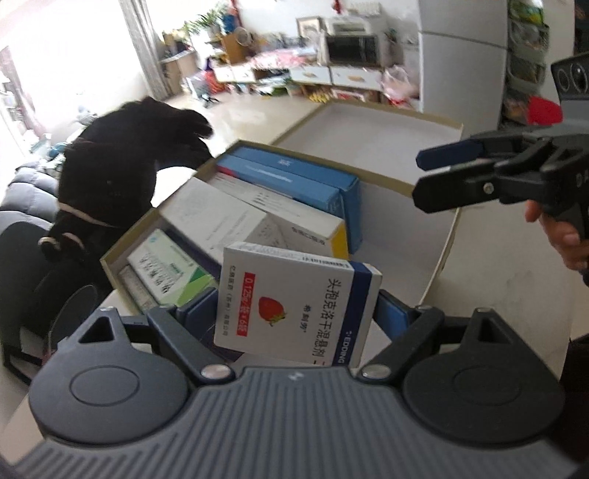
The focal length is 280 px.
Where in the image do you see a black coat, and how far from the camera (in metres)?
(122, 166), 0.726 metres

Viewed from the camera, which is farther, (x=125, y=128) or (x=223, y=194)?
(x=125, y=128)

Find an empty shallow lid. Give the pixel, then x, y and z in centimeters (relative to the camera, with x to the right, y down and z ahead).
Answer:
(368, 125), at (14.5, -20.5, 51.1)

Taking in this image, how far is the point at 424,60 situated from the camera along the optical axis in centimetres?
124.7

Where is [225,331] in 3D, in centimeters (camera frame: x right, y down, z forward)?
(-3.5, 5.1, 12.5)

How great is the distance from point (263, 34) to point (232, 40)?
1.232ft

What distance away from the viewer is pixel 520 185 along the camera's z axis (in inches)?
3.35

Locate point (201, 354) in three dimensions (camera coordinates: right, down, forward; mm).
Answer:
(-27, 35, 68)

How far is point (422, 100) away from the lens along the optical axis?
145.1 cm

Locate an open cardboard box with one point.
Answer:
(444, 243)

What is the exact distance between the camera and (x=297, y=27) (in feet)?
7.12

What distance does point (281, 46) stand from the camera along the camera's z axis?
2.44 metres

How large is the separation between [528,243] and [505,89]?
4.924 ft

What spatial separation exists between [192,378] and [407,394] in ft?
0.17

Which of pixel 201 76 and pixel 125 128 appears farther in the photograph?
pixel 201 76

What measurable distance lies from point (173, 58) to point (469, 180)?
4614mm

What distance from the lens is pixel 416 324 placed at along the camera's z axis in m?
0.08

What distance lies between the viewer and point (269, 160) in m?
0.31

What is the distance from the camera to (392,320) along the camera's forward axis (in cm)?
10.9

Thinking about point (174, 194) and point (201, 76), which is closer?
point (174, 194)
